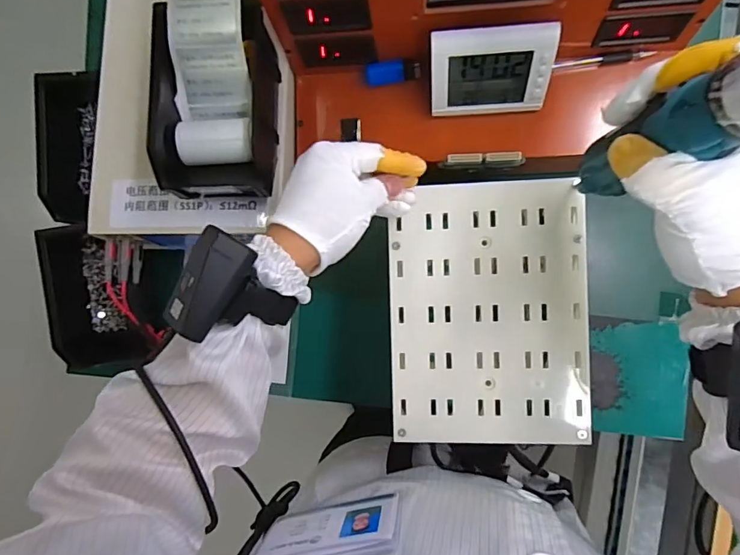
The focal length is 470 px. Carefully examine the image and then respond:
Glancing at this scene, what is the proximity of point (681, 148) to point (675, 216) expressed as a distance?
3.3 centimetres

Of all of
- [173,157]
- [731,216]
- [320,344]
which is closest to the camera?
[731,216]

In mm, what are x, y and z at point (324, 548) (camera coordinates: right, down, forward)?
(-28, 169, 288)

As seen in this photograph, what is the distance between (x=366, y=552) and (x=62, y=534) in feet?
0.562

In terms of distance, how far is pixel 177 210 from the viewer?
50.5 centimetres

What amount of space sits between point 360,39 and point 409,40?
1.88 inches

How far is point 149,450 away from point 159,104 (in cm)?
31.5

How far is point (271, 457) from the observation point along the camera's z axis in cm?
164.8

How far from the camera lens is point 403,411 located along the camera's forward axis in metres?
0.432

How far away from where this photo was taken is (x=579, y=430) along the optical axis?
0.411 meters

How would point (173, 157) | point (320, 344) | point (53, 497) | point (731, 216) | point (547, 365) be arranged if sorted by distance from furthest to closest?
1. point (320, 344)
2. point (173, 157)
3. point (547, 365)
4. point (53, 497)
5. point (731, 216)

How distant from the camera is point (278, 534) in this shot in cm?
31.7

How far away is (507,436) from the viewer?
0.420m

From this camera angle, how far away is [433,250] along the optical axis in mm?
437

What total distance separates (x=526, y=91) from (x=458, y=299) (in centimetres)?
21.8

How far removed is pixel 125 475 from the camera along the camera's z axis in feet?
0.981

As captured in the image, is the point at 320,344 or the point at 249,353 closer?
the point at 249,353

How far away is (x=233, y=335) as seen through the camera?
1.072 feet

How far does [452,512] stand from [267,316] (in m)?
0.186

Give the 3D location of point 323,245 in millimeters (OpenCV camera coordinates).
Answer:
(-34, -22, 342)

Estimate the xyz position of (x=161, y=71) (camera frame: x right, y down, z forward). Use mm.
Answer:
(-196, -193, 456)

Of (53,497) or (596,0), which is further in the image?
(596,0)
